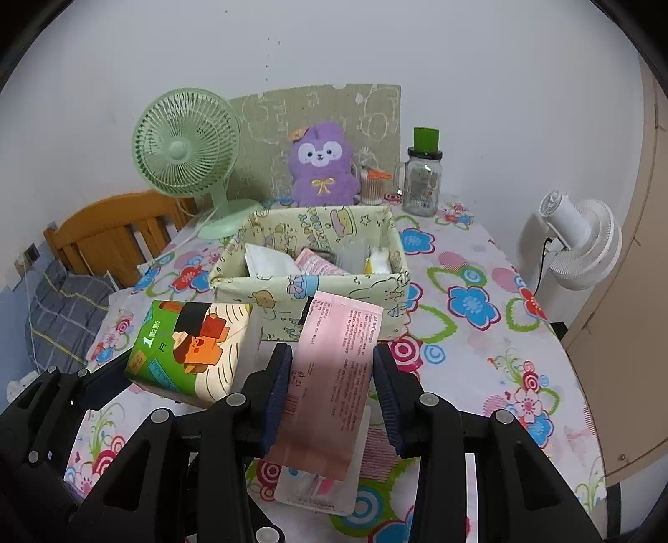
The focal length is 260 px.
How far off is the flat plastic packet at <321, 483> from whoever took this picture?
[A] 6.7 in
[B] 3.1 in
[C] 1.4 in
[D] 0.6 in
A
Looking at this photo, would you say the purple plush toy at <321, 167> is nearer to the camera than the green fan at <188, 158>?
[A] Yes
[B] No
B
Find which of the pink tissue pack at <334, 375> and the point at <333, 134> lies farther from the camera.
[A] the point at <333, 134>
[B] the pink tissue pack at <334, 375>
A
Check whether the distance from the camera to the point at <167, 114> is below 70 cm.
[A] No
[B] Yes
B
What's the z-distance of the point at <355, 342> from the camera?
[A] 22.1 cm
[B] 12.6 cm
B
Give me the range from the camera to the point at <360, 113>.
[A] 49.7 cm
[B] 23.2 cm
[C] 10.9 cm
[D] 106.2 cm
A
